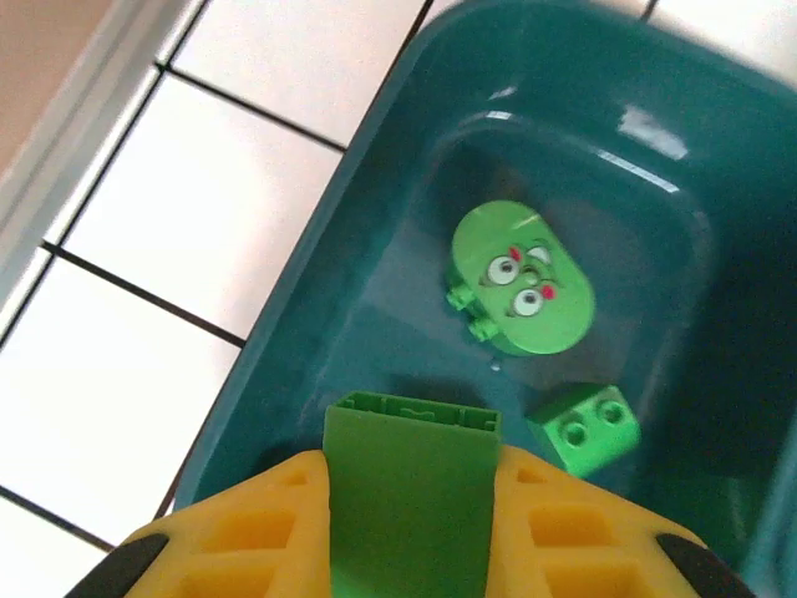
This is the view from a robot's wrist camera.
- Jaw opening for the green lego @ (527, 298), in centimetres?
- 6.2cm
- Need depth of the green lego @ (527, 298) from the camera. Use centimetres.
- 18.5cm
